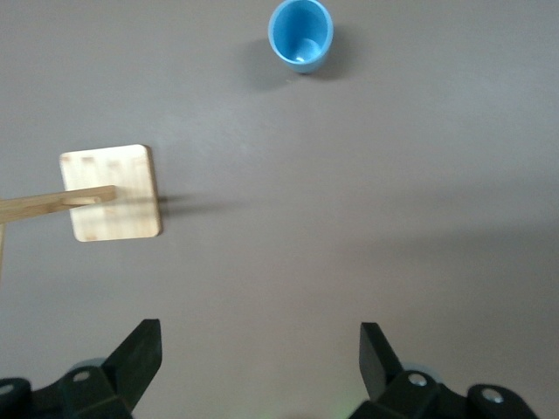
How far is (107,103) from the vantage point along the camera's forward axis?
1.872ft

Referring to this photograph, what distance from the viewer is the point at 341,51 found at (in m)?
0.515

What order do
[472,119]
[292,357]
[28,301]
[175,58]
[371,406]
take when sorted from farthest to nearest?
1. [28,301]
2. [292,357]
3. [175,58]
4. [472,119]
5. [371,406]

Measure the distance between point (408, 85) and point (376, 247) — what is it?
10.16 inches

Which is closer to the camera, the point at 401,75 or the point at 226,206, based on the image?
the point at 401,75

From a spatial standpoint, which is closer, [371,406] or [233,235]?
[371,406]

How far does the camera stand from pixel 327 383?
0.614 m

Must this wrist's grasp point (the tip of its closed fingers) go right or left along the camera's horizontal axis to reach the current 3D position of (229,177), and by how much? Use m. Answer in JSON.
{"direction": "left", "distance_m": 0.079}

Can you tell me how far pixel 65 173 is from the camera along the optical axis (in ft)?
1.941

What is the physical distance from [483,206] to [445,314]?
7.50 inches

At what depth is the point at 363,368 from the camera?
142 mm

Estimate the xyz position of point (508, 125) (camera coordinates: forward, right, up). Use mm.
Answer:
(506, 342, 133)

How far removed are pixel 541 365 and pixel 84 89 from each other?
0.902 metres

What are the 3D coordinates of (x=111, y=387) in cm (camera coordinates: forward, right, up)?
(10.3, -5.2, -5.3)

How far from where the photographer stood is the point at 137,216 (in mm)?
590

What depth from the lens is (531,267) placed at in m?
0.538

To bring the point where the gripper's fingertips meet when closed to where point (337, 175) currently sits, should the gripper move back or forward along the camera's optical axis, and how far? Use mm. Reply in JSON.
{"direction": "forward", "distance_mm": 384}

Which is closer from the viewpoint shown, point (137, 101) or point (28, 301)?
point (137, 101)

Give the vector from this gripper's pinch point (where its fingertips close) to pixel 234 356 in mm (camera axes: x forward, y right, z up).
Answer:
(462, -78, -204)

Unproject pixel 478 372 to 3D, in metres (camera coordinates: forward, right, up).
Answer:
(0.578, 0.338, -0.274)

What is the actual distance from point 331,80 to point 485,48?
227 mm

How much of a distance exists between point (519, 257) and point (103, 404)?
62.2cm

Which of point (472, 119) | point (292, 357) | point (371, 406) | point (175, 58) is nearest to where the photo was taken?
point (371, 406)

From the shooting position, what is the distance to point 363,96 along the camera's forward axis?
0.523 metres

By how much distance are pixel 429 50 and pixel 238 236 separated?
41.8 cm

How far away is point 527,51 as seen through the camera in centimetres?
48.7

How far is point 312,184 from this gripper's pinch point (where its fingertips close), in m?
0.410
